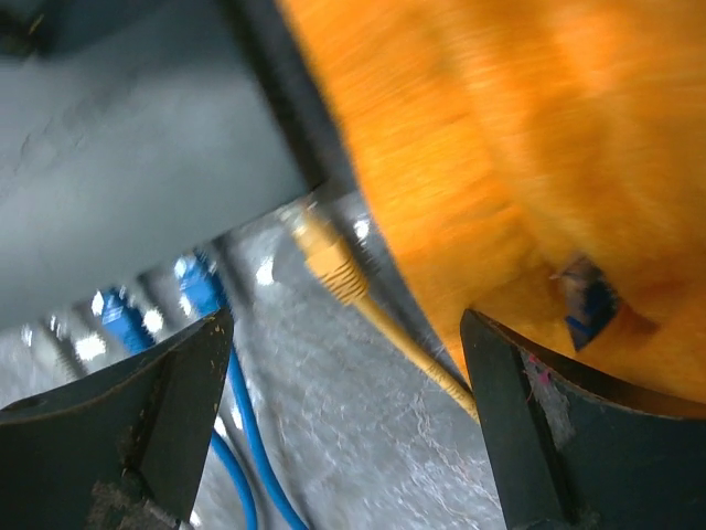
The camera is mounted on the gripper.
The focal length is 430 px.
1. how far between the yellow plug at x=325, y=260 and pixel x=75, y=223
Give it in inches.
3.5 inches
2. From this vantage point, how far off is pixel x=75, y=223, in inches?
5.9 inches
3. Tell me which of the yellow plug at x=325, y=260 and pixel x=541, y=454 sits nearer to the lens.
Pixel x=541, y=454
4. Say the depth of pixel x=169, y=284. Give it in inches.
7.2 inches
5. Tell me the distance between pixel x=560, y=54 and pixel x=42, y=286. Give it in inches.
7.3 inches
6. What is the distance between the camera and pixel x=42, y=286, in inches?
6.4 inches
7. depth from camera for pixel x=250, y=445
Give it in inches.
7.4 inches
